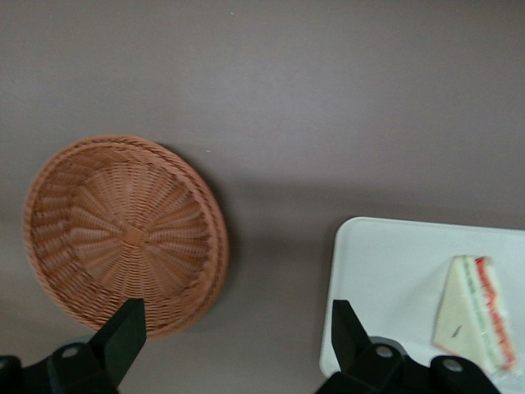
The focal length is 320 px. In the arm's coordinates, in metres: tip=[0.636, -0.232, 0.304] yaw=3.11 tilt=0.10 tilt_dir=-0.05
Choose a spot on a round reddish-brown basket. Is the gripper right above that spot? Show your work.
Round reddish-brown basket: at (125, 222)
Going straight down, the gripper lands at: (274, 203)
Offset right in the picture ≈ -0.221 m
Offset up in the picture ≈ -0.026 m
Picture right, in the arm's axes = (cos(yaw), sin(yaw)) = (cos(3.11), sin(3.11)) = (-1.000, 0.032)
Picture up, in the arm's axes = (-sin(yaw), cos(yaw)) = (-0.032, -1.000)
Move = offset right × picture right + offset up × picture up = -0.221 × (-1.000, 0.032) + (-0.026) × (-0.032, -1.000) = (0.222, 0.019) m
New position = tip + move = (0.636, -0.232) + (0.222, 0.019) = (0.858, -0.213) m
Distance to move = √(0.222² + 0.019²) = 0.223 m
Lined up (within 0.02 m)? 0.223 ≥ 0.02, so no
